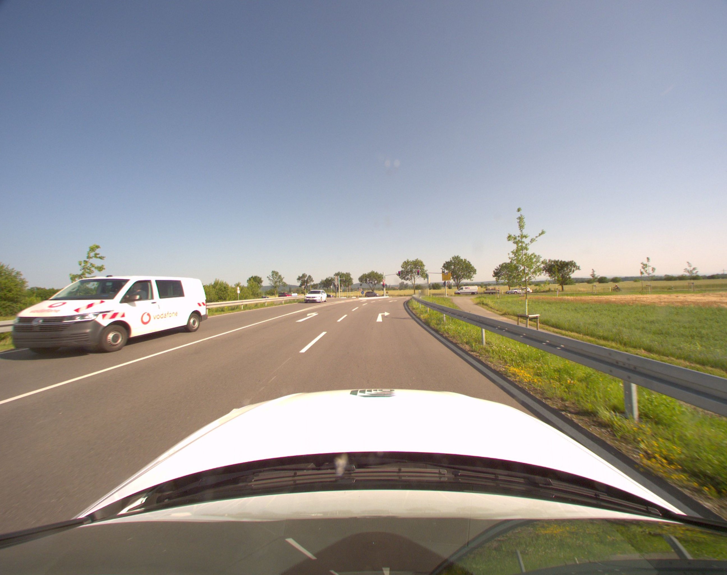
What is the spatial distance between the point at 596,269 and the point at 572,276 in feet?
96.4

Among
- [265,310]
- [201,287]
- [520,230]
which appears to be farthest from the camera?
[265,310]

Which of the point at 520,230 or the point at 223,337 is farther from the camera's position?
the point at 520,230

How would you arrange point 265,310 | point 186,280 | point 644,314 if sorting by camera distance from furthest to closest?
point 644,314, point 265,310, point 186,280

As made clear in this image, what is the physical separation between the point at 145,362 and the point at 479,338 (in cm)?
794

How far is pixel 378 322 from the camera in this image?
38.4ft

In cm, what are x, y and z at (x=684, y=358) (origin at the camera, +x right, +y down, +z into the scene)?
(1391, 313, 1197)

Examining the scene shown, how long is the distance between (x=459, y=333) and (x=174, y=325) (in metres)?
9.04

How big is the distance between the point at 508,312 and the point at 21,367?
3220 cm

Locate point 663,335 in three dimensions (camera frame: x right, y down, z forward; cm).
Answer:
(1679, 279, 1547)

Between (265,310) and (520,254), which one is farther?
(265,310)

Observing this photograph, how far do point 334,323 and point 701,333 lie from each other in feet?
66.5

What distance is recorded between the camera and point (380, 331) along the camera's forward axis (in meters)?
9.47

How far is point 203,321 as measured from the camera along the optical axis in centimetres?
1045

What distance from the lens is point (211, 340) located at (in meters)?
8.05

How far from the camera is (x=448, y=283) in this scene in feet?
201

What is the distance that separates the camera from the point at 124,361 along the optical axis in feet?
19.2

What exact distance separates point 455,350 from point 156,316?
27.9ft

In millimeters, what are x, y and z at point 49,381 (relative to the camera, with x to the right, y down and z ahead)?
(-5418, 1605, 4617)

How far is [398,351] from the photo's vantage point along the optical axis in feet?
20.7

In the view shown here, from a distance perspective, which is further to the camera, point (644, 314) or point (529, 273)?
point (644, 314)

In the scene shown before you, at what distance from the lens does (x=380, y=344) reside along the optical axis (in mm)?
7188

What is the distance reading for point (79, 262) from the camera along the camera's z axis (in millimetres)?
13821
